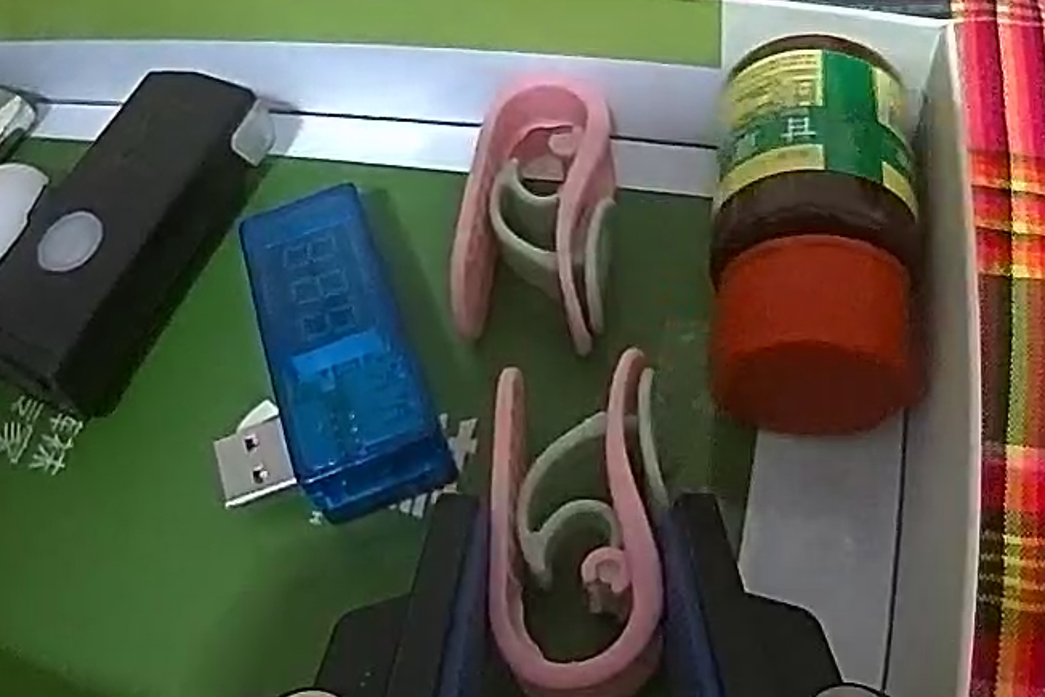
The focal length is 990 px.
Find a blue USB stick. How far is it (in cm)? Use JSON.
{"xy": [342, 358], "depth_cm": 14.0}
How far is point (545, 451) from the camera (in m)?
0.145
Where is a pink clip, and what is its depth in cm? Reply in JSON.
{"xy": [572, 579], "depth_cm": 13.0}
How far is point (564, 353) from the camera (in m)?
0.154
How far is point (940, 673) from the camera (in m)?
0.095
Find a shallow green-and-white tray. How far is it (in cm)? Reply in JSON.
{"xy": [316, 2], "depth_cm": 17.0}
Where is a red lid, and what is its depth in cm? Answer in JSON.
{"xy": [816, 335], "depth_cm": 12.2}
